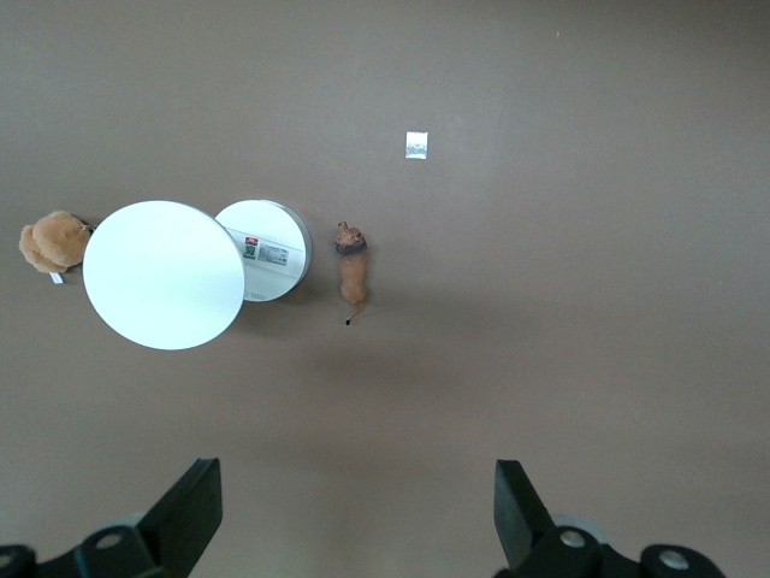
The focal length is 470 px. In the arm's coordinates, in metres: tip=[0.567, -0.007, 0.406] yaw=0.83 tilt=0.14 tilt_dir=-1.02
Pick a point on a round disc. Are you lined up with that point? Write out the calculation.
Round disc: pixel (163, 275)
Where the gripper would land: (393, 270)
Gap right in the image ≈ -0.169 m
Gap up in the image ≈ 0.037 m
Image right, in the arm's axes = (cos(yaw), sin(yaw)) = (cos(0.83), sin(0.83)) = (0.675, 0.738)
Image up, in the arm's axes = (-sin(yaw), cos(yaw)) = (-0.738, 0.675)
Move = gap right * image right + gap up * image up = -0.169 * (0.675, 0.738) + 0.037 * (-0.738, 0.675) = (-0.141, -0.100) m
Goal = tip + move = (0.567, -0.007) + (-0.141, -0.100) = (0.426, -0.107) m
Distance to move = sqrt((-0.141)^2 + (-0.100)^2) = 0.173 m
Lined up (within 0.02 m)? 0.173 >= 0.02, so no
